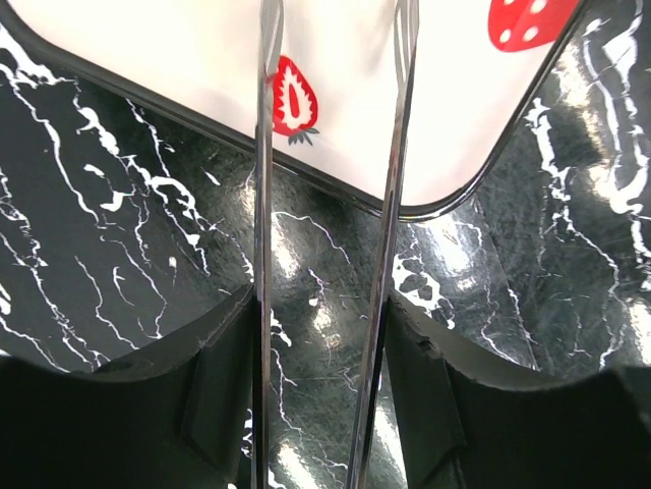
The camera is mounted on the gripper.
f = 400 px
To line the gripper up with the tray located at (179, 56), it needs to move 7 cm left.
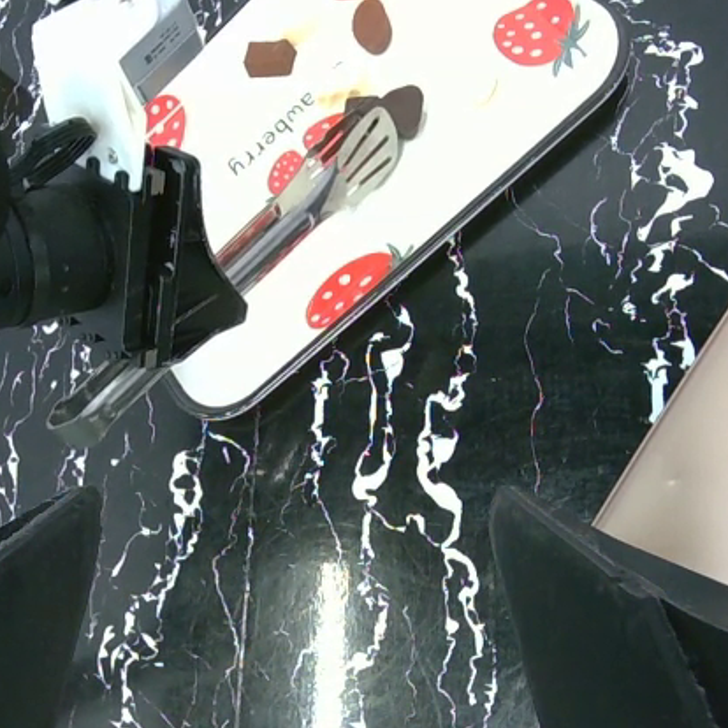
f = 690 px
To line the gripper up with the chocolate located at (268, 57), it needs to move 2 cm left.
